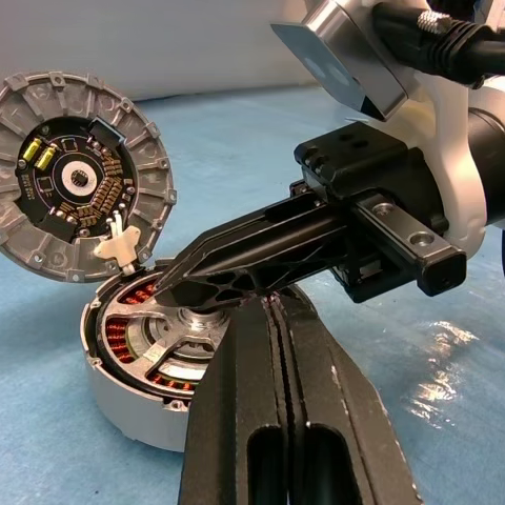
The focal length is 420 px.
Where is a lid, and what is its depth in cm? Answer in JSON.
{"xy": [66, 181], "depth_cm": 18.1}
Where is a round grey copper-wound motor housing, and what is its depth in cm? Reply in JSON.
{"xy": [40, 97], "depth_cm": 16.8}
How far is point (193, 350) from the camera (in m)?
0.15
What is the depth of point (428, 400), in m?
0.18
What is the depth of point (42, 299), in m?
0.22
